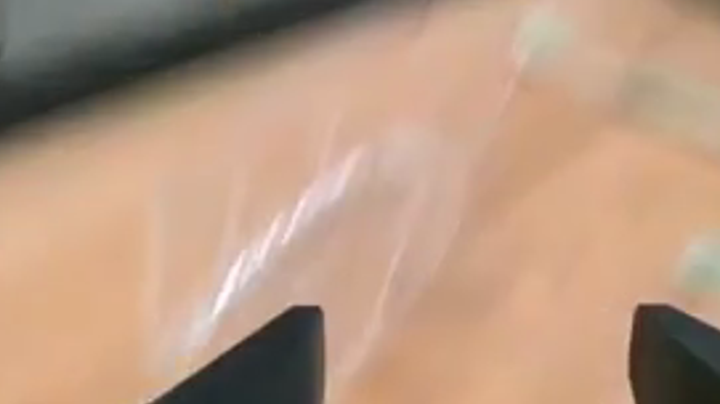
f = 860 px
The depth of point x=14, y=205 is 332 millimeters.
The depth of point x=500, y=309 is 340 millimeters.
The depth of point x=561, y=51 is 508 millimeters.
